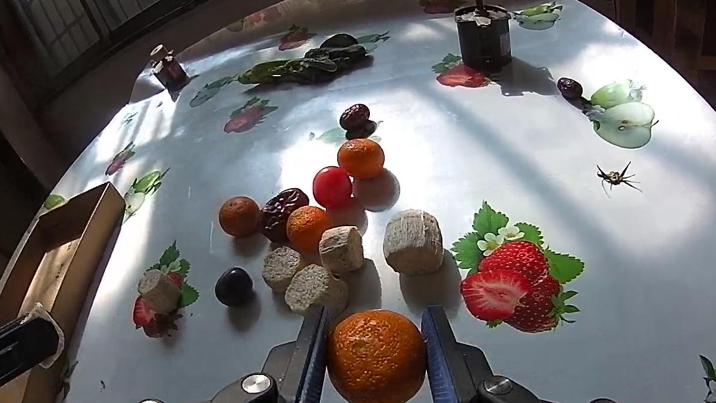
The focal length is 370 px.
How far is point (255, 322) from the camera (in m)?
0.219
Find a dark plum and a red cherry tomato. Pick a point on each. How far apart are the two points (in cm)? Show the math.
Dark plum: at (234, 286), depth ≈ 22.3 cm
Red cherry tomato: at (332, 187), depth ≈ 25.3 cm
Offset in the image plane ≈ 9.0 cm
Depth offset = 25.3 − 22.3 = 3.0 cm
Distance = √(offset in the image plane² + depth offset²) = √(9.0² + 3.0²) = 9.5 cm
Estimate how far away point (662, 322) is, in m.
0.144
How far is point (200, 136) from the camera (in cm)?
42.8
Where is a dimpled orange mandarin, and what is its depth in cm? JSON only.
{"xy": [376, 359], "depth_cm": 10.0}
